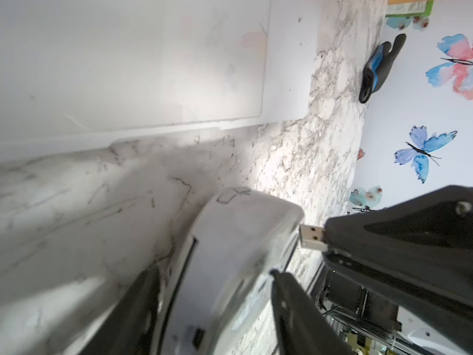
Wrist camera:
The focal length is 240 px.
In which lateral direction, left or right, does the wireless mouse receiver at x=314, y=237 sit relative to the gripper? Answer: right
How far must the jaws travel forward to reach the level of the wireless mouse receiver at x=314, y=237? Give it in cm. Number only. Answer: 1.1
